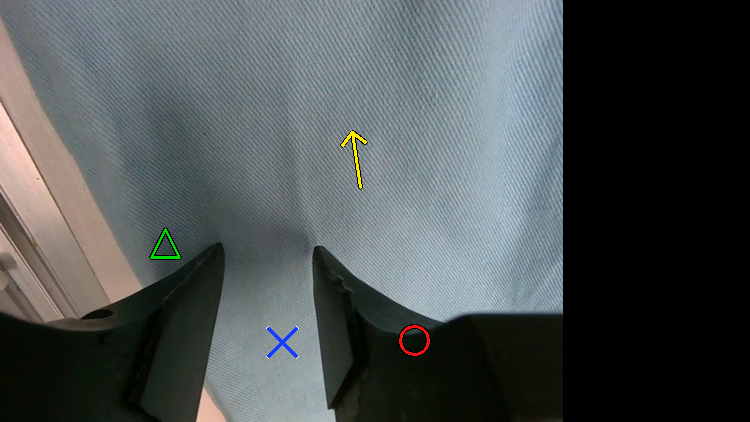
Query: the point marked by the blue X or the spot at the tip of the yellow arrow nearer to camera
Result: The spot at the tip of the yellow arrow is nearer the lens.
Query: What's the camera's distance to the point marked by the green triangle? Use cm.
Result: Estimated at 14.3 cm.
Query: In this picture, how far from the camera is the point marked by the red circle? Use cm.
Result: Its depth is about 4.4 cm.
